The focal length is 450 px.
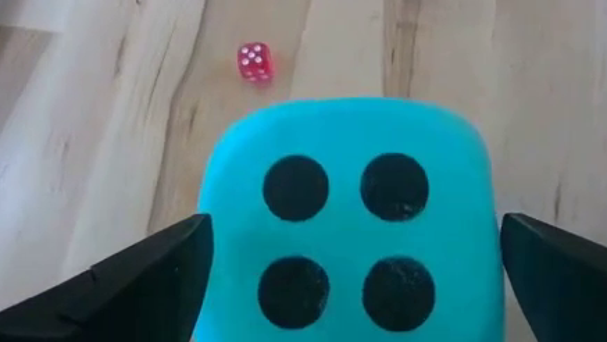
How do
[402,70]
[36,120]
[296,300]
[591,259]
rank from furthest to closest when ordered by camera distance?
[36,120]
[402,70]
[296,300]
[591,259]

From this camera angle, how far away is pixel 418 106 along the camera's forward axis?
4.61 inches

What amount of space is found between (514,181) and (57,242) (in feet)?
0.669

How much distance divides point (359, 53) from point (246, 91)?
0.184 ft

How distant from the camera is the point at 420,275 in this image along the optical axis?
106 millimetres

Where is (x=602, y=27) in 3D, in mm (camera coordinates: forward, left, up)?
(192, -133, 64)

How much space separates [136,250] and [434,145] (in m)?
0.073

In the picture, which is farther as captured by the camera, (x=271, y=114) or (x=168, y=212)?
(x=168, y=212)

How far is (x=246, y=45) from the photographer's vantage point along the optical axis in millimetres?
204

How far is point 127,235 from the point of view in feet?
0.675

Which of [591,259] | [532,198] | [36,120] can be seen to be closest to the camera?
[591,259]

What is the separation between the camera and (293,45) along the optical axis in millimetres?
215

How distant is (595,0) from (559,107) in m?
0.056

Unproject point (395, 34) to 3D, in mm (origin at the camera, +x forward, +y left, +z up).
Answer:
(208, -43, 65)

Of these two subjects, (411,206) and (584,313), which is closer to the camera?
(584,313)

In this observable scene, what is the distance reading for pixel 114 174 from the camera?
0.704 ft

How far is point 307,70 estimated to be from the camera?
21.1 cm

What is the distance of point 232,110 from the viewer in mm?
212

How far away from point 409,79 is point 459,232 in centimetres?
11.0

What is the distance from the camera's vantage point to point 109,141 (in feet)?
0.720

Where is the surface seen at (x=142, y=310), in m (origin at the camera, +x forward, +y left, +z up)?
(0.074, 0.026, -0.023)

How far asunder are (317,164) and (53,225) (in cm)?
15.7
